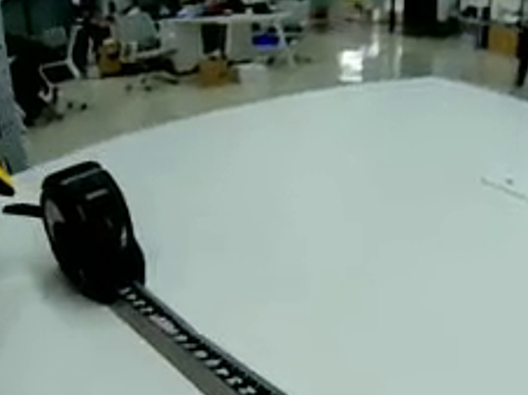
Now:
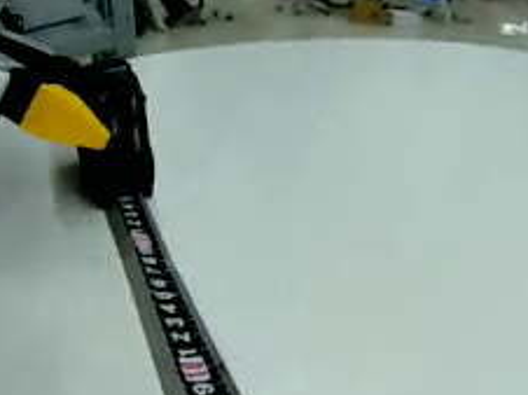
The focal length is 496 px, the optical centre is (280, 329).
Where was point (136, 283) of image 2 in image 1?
[178, 359]
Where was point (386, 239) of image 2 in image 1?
[360, 274]
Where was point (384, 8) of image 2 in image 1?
[229, 65]
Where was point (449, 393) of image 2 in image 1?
[463, 372]
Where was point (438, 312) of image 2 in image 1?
[426, 317]
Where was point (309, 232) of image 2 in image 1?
[296, 283]
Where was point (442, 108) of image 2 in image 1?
[346, 153]
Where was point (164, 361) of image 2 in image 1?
out of view
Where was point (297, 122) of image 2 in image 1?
[233, 193]
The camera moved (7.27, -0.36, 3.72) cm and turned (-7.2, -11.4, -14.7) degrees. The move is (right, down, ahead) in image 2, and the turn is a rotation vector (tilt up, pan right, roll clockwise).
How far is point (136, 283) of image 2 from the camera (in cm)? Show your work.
In image 1: (178, 359)
Lens distortion: small
With the camera's turn undone = (178, 359) rotated by (7.2, 11.4, 14.7) degrees = (281, 283)
Disparity in x = 281 - 136 = 145 px
Pixels from centre = 281 - 280 = 1 px
Depth = (focal length * move right - pixels from centre * move ahead) / disparity = (496 * 7.27 - 1 * 3.72) / 145 = (3605.92 - 3.72) / 145 = 3602.2 / 145 = 24.8 cm
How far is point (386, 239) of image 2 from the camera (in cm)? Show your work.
In image 1: (360, 274)
Lens distortion: small
With the camera's turn undone = (360, 274) rotated by (7.2, 11.4, 14.7) degrees = (489, 242)
Disparity in x = 489 - 386 = 103 px
Pixels from centre = 489 - 280 = 209 px
Depth = (focal length * move right - pixels from centre * move ahead) / disparity = (496 * 7.27 - 209 * 3.72) / 103 = (3605.92 - 777.48) / 103 = 2828.44 / 103 = 27.5 cm
